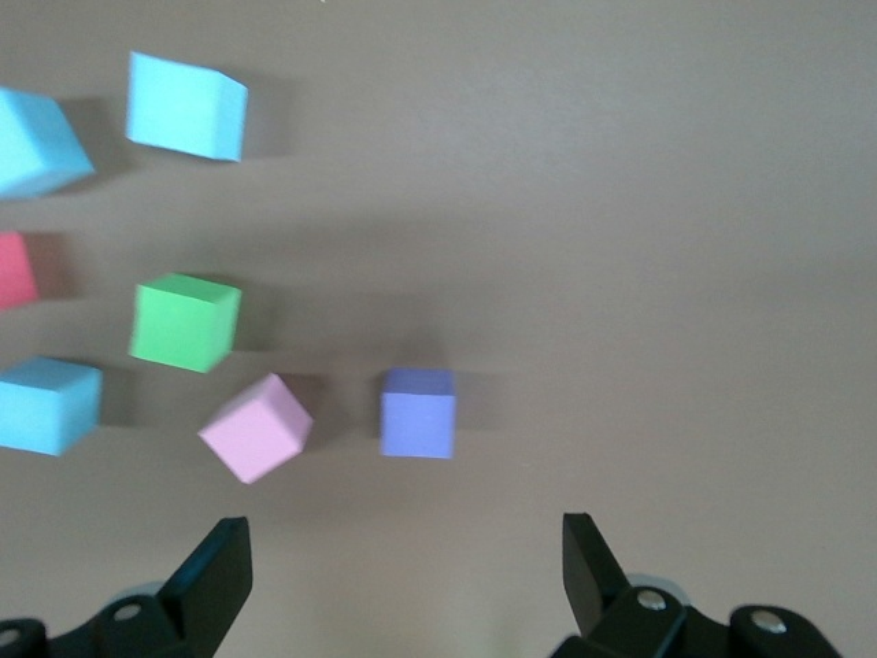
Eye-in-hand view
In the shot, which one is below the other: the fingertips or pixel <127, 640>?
In the shot, pixel <127, 640> is below the fingertips.
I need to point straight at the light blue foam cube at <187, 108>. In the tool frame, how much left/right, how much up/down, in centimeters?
Move the gripper 17.1 cm left and 19.4 cm up.
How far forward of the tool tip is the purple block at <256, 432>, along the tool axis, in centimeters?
28.4 cm more.
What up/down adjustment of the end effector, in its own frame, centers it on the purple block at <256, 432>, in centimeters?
The gripper's vertical error to the purple block at <256, 432>, expressed in its own frame, is 6.0 cm down.
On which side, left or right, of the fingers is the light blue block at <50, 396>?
The answer is left.
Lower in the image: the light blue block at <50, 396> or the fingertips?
The fingertips are lower in the image.
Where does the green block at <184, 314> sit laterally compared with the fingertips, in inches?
From here, 7.6 in left.
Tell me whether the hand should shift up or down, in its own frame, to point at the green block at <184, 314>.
To aim directly at the green block at <184, 314>, the end effector must shift, in its own frame, up.
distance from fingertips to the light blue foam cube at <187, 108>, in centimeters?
About 35.5 cm straight-line.
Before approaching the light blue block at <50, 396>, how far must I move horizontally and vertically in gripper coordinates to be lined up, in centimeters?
The alignment correction needed for the light blue block at <50, 396> in the end effector's frame is 31.6 cm left and 2.8 cm down.
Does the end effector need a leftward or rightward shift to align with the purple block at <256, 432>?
The answer is left.
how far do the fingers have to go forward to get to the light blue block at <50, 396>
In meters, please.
About 0.279 m.
